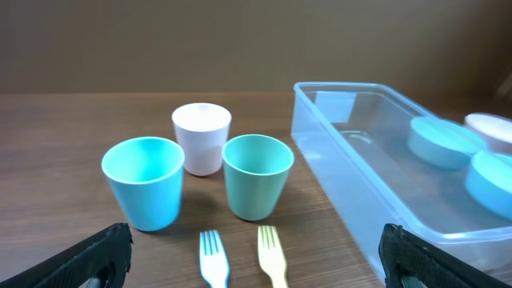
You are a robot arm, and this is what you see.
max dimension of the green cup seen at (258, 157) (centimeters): 10
